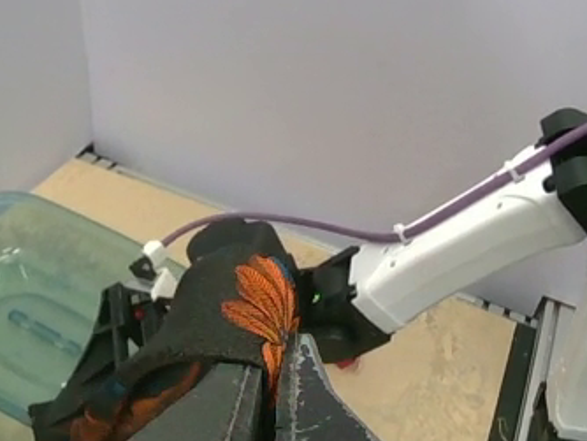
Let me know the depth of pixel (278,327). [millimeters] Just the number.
131
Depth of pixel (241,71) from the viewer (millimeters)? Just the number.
924
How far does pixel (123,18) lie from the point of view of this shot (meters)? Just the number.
0.961
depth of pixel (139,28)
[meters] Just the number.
0.962
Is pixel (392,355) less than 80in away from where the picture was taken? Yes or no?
yes
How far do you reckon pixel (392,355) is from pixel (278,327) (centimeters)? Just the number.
73.4
